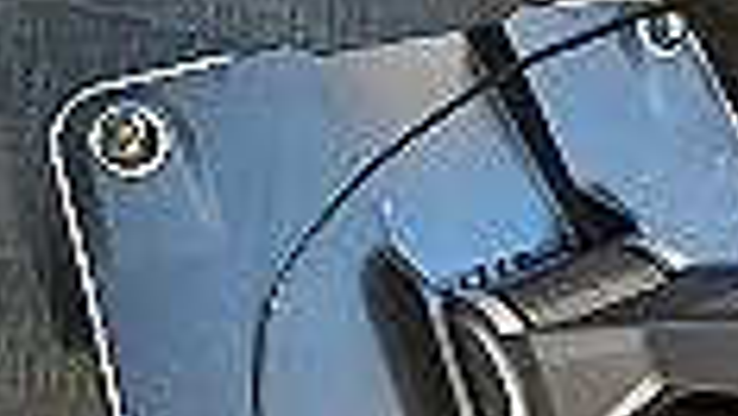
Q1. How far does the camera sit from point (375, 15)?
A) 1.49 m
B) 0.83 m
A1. B

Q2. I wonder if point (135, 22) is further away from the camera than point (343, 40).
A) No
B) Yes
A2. A

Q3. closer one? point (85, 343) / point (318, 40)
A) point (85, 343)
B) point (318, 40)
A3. A

